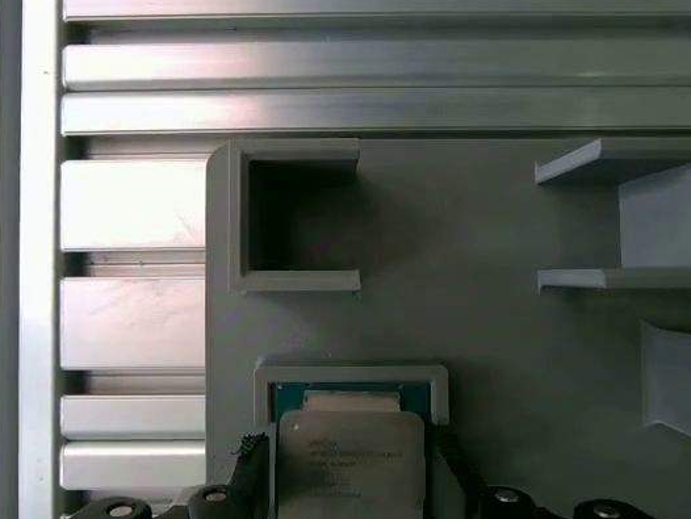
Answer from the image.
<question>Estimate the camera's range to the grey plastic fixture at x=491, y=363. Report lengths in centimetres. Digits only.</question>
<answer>17.1</answer>
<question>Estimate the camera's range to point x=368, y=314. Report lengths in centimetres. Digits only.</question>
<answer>16.9</answer>
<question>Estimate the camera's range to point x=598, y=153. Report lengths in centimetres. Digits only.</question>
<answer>13.5</answer>
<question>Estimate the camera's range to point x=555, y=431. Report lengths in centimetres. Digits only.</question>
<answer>17.1</answer>
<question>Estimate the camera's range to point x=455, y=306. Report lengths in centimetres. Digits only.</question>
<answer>17.0</answer>
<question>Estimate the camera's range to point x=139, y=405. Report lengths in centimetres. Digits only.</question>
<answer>17.2</answer>
